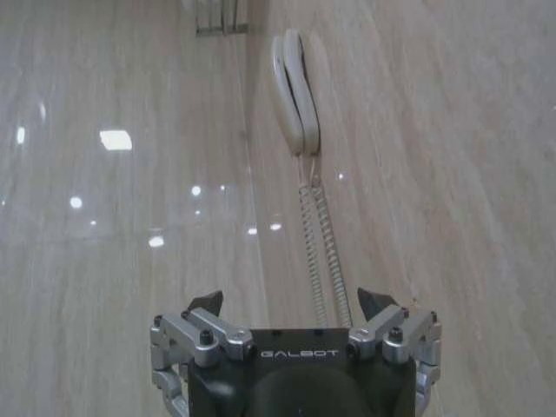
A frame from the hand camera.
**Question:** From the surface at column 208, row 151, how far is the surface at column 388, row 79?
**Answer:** about 919 millimeters

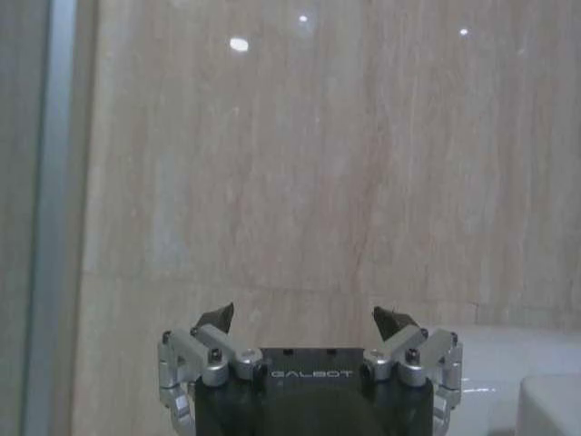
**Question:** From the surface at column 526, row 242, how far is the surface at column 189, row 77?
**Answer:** about 549 millimeters

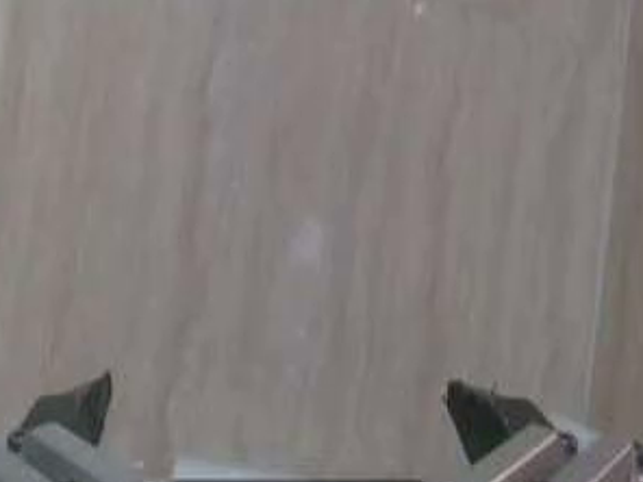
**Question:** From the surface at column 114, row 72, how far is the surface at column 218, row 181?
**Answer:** about 200 millimeters

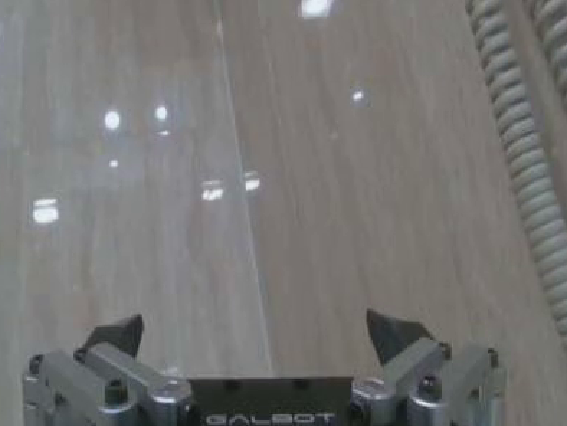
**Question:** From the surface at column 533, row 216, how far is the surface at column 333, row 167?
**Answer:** about 298 millimeters

